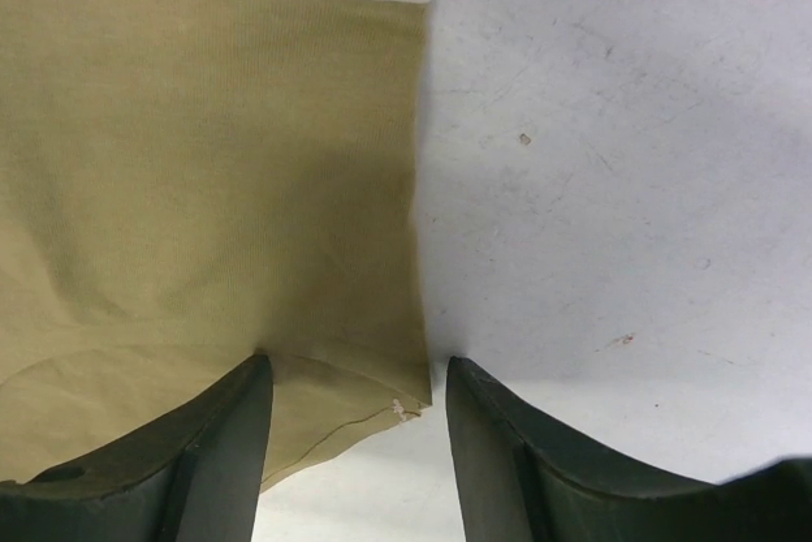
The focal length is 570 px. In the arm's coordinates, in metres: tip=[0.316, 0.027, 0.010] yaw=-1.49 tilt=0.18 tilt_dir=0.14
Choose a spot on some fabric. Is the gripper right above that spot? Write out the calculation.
Fabric: pixel (119, 166)
Going straight down, the gripper lands at: (357, 364)
Gap right in the image ≈ -0.046 m
Gap up in the image ≈ 0.058 m
Image right, in the arm's axes = (cos(yaw), sin(yaw)) = (cos(-1.49), sin(-1.49)) = (0.081, -0.997)
Image up, in the arm's axes = (-sin(yaw), cos(yaw)) = (0.997, 0.081)
Move = gap right · image right + gap up · image up = -0.046 · (0.081, -0.997) + 0.058 · (0.997, 0.081) = (0.054, 0.051) m
Goal = tip + move = (0.316, 0.027) + (0.054, 0.051) = (0.370, 0.078) m
Length of the move = √(0.054² + 0.051²) = 0.074 m
Lined up (within 0.02 m)? 0.074 ≥ 0.02, so no
